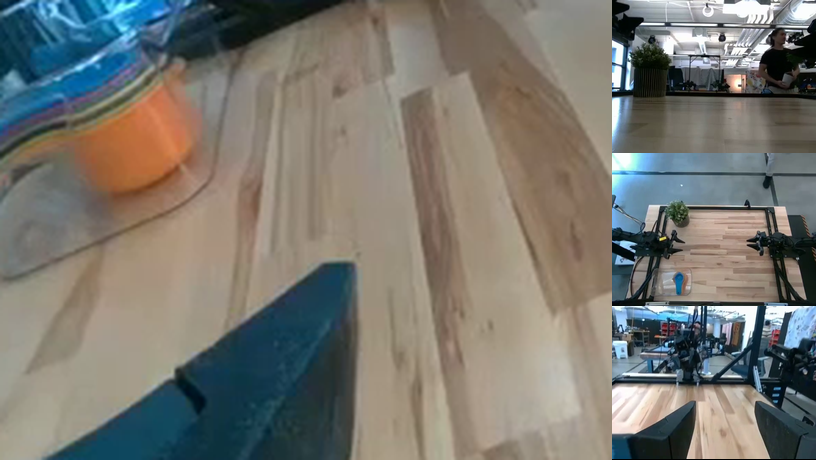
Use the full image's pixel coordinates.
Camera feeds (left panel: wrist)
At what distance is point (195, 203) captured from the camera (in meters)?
0.55

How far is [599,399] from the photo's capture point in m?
0.29

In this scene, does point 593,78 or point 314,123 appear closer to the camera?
point 593,78

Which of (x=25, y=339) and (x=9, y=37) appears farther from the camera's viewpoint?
(x=9, y=37)

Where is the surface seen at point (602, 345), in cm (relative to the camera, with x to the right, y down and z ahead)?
(10.3, 4.0, 30.5)

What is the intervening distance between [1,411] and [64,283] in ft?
0.32

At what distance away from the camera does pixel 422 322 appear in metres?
0.36

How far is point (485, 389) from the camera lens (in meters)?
0.32

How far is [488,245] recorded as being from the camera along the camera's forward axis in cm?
38.1

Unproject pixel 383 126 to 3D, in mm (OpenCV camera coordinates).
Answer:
(46, -60, 516)

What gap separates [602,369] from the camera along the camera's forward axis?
29.7cm

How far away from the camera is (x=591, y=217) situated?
0.36 m

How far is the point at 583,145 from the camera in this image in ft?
1.33

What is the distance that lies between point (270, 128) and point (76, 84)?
0.441 feet

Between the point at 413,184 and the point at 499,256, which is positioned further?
the point at 413,184

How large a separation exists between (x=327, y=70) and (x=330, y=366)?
55.1 cm

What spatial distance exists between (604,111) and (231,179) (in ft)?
0.76

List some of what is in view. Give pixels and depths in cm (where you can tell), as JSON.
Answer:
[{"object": "basket", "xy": [48, 60]}, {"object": "orange cup", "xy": [133, 140], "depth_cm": 53.0}]
